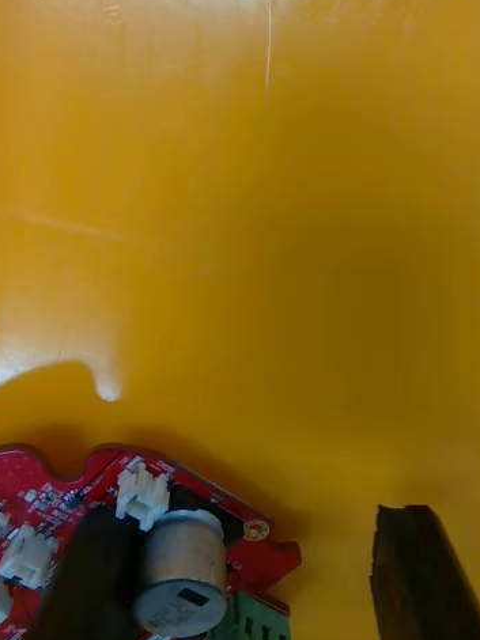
In three-dimensional space, how far apart are the spot at x=2, y=170 and the spot at x=82, y=412 in cm? A rough figure will do. Number only. -> 5
How far does the camera sit from the spot at x=82, y=412 in cm? A rough figure will do. Number only. -> 11
how far is it the spot at x=116, y=360 to the spot at x=56, y=135
I need it in cm. A rough figure will do. Number only. -> 4
Quick check: how far is the spot at x=286, y=49 from the spot at x=456, y=95 in cm? A rough figure will do. Number only. -> 3
